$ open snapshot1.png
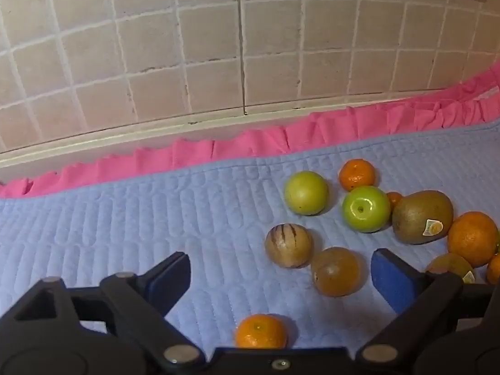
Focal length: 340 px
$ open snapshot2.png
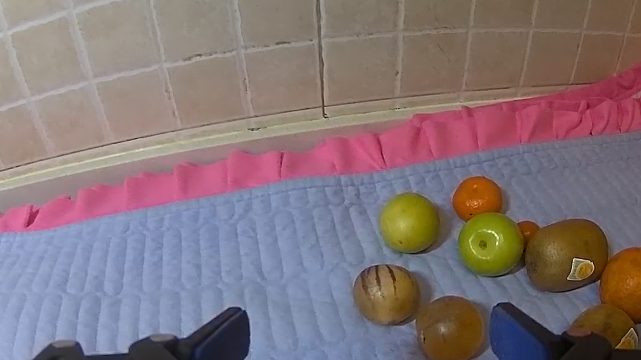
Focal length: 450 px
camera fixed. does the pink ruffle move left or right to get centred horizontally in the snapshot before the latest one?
left
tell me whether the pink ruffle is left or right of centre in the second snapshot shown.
right
